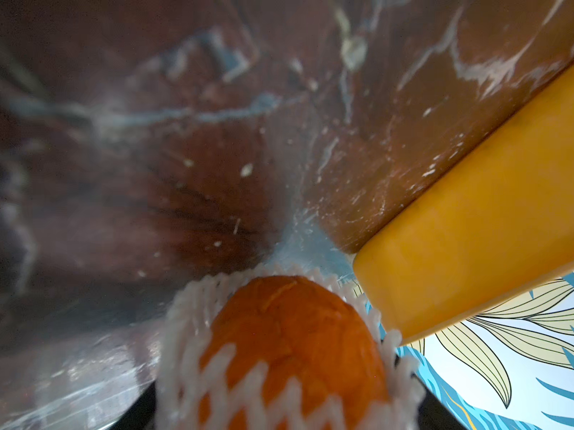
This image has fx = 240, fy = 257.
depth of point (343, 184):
0.084 m.
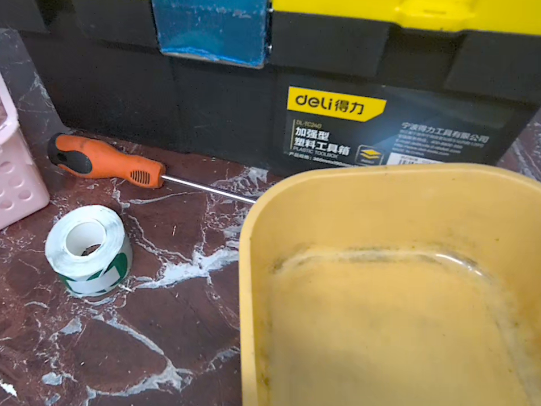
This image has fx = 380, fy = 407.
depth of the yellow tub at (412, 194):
0.242 m.
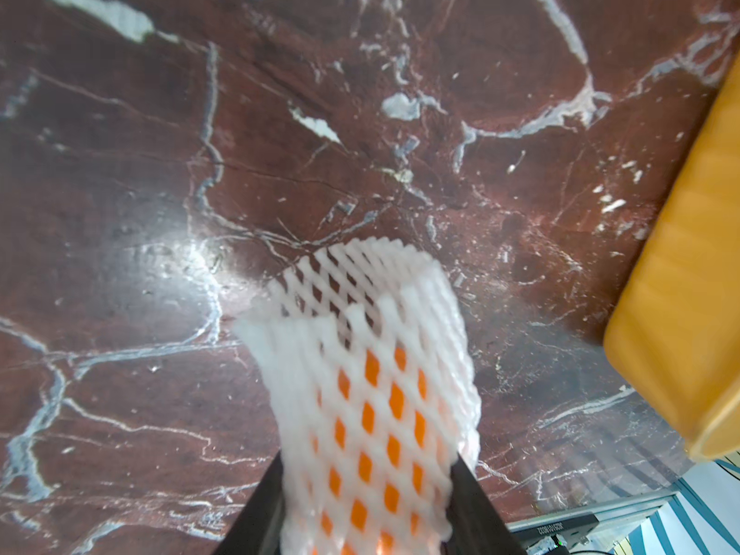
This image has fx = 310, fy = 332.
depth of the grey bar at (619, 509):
0.459 m.
